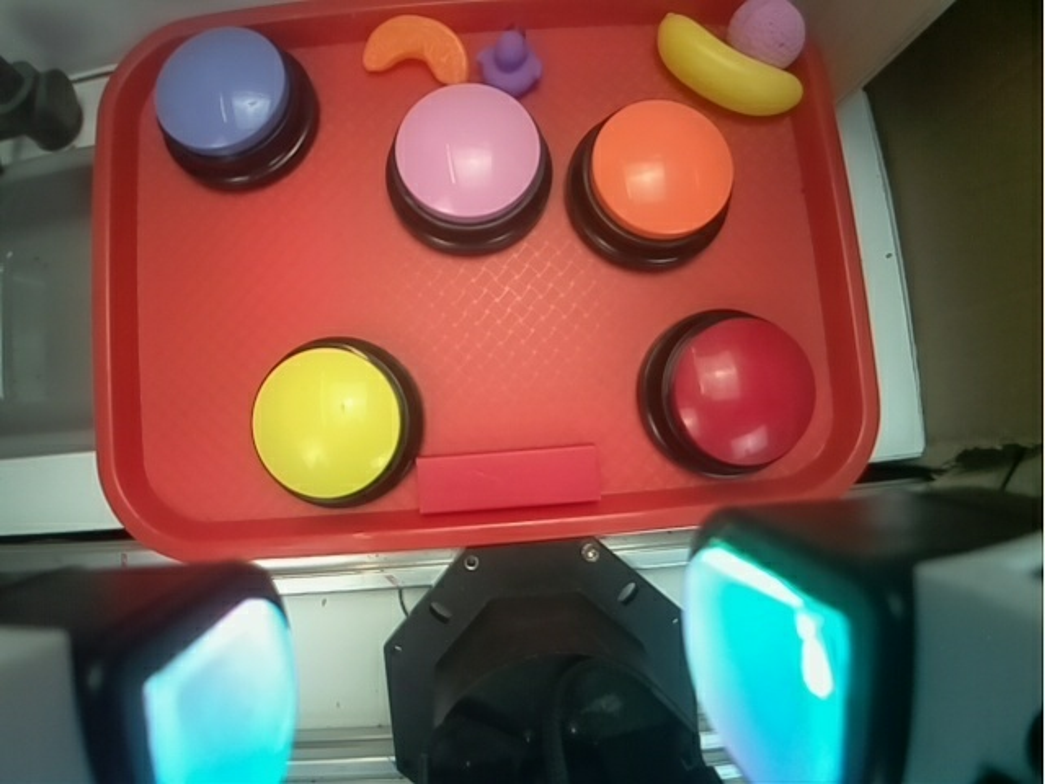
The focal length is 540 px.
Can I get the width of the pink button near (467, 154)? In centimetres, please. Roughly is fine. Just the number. 7
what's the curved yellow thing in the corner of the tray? it's a toy banana.
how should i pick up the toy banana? gently, gripping across its middle
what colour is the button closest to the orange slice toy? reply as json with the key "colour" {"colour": "pink"}
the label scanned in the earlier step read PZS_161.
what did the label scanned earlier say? the label said PZS_161.
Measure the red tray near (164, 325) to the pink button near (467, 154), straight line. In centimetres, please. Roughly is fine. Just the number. 18
